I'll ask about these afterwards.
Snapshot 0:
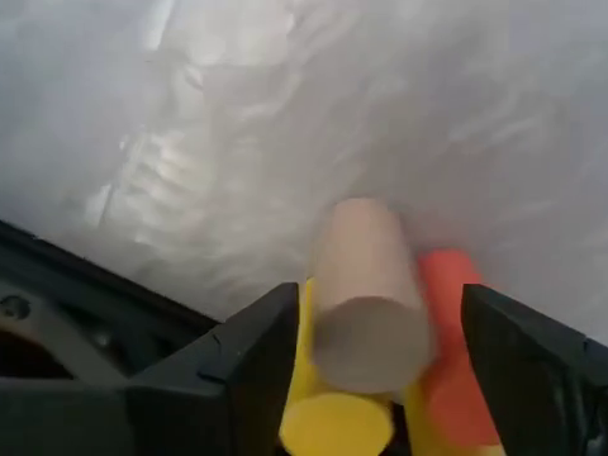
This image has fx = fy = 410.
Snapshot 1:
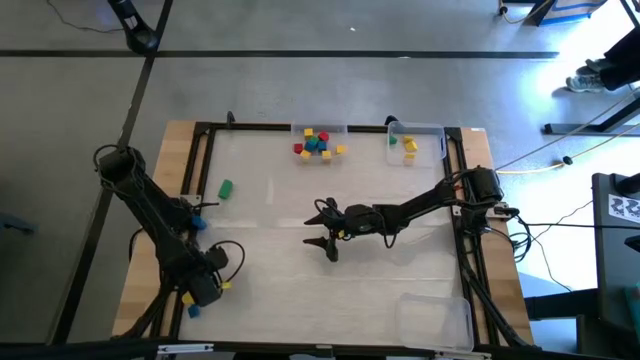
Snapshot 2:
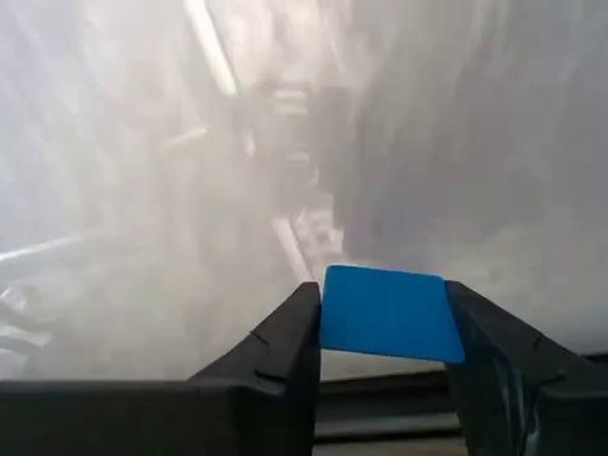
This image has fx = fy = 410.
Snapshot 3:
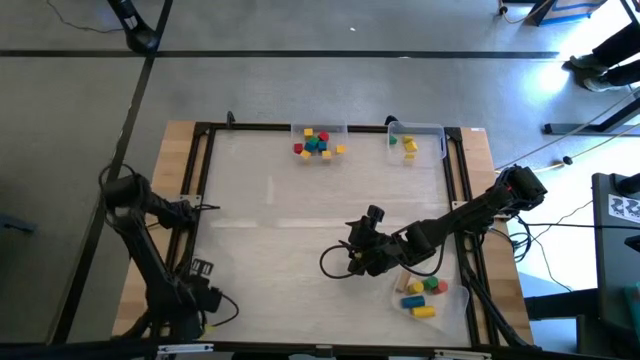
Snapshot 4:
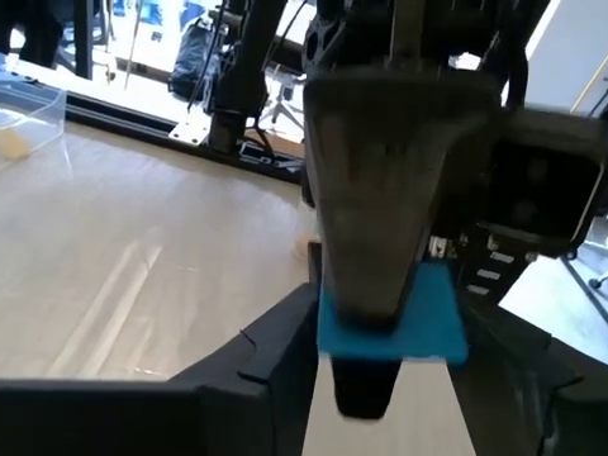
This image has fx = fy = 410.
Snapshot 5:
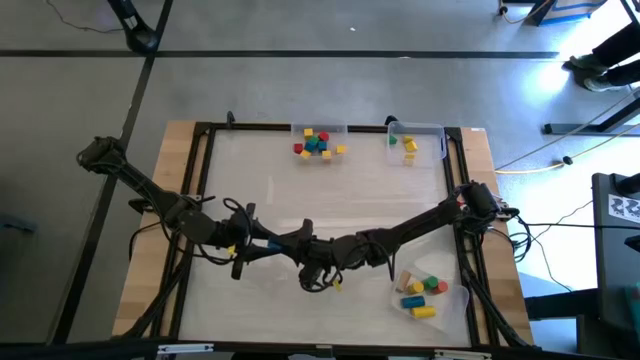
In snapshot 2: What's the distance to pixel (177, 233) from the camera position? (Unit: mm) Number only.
139

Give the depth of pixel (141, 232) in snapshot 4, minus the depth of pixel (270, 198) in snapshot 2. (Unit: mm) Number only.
379

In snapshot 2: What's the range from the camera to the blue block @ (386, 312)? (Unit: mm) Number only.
90

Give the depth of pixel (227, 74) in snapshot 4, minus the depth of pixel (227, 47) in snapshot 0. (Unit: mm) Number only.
488

